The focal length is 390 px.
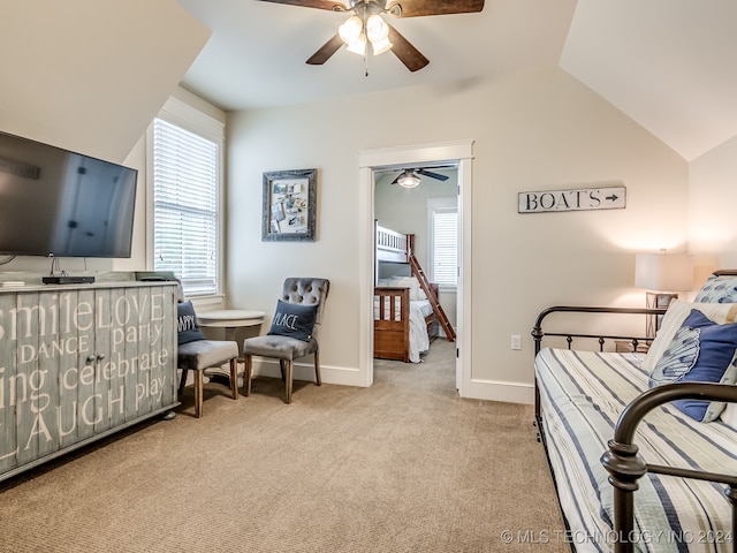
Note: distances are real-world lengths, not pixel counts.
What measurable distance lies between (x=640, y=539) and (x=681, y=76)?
2.48 meters

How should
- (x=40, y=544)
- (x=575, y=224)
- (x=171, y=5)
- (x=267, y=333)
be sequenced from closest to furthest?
(x=40, y=544) < (x=171, y=5) < (x=575, y=224) < (x=267, y=333)

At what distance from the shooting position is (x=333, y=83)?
135 inches

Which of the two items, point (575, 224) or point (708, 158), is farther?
point (575, 224)

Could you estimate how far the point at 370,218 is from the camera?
3635 mm

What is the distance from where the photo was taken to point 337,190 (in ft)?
12.2

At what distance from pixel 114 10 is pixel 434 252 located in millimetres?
5375

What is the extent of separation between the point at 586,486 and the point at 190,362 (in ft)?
8.48

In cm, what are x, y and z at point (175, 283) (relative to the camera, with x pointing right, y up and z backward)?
(-142, -6, -285)

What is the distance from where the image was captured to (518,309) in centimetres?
322

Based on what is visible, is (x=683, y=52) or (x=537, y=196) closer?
(x=683, y=52)

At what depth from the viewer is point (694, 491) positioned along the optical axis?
94cm

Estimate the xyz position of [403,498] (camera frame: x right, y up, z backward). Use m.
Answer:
(0.17, -1.06, -1.85)

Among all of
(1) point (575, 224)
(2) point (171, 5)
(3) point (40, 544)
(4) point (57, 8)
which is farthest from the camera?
(1) point (575, 224)

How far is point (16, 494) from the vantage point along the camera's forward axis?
6.06ft

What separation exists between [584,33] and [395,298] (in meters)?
3.08

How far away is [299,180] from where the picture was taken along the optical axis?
3809mm

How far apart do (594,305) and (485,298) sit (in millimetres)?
819

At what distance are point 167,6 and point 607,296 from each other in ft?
11.8

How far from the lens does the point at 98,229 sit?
100 inches

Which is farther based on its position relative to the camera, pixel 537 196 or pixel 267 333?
pixel 267 333

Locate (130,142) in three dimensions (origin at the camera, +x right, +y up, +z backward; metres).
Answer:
(-1.76, 1.00, -2.88)

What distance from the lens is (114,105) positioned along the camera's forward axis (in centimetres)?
257
